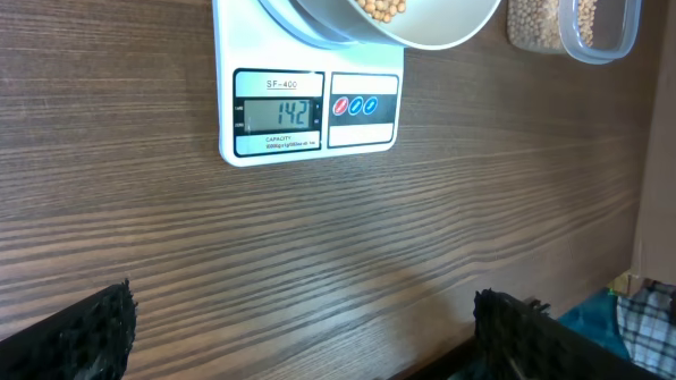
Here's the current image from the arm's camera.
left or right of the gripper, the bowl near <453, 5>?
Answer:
right
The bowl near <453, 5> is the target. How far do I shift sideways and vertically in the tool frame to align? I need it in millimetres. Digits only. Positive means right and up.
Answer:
90, 68
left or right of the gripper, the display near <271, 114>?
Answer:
left
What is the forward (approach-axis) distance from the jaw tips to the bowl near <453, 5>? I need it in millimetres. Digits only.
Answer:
189
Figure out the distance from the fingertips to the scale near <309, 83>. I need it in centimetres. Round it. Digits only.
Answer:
18
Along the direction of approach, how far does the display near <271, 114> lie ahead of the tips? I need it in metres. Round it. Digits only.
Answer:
0.16
